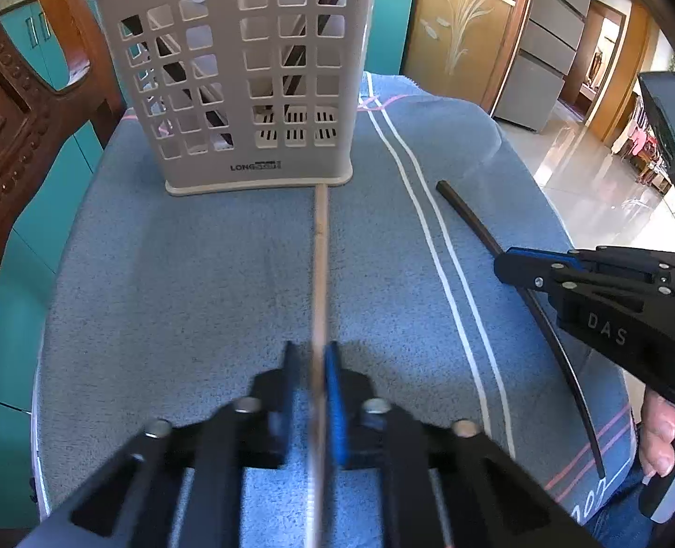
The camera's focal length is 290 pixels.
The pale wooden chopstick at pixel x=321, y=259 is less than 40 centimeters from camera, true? yes
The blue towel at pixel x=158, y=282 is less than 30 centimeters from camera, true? yes
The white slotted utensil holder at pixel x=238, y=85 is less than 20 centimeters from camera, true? yes
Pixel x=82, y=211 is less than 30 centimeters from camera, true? yes
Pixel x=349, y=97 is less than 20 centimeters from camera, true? yes
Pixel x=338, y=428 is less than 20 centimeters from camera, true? yes
